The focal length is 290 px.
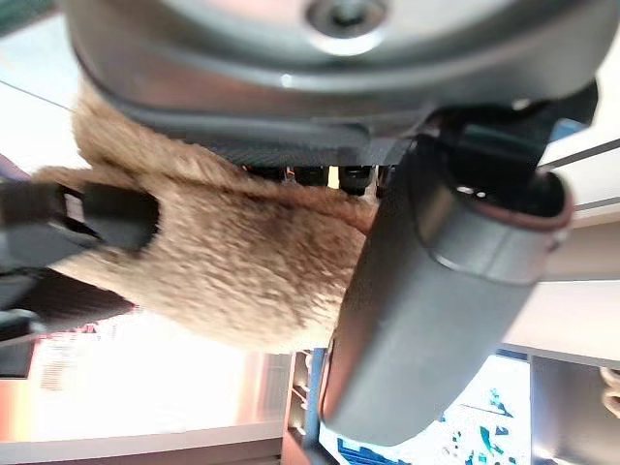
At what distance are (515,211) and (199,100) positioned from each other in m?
0.066

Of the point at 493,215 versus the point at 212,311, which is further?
the point at 212,311

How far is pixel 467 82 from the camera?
54mm

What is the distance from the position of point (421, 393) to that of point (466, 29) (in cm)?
8.7

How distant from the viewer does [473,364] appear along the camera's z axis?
78 mm

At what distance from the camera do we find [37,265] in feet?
0.378

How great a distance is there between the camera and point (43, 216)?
0.102 m

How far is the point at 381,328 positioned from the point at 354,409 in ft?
0.114

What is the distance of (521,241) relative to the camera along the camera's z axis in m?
0.057

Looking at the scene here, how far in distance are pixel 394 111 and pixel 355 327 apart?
59 mm

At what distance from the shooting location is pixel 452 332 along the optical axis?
72 mm

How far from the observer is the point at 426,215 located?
2.51 inches

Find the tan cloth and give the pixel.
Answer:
(232, 262)

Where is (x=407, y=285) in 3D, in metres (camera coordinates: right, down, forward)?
(0.020, 0.010, 0.070)

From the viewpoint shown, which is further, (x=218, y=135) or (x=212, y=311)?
(x=212, y=311)

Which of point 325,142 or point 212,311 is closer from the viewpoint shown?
point 325,142

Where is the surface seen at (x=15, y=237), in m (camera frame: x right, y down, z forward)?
(-0.113, -0.003, 0.106)

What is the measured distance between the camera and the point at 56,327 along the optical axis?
0.177 meters
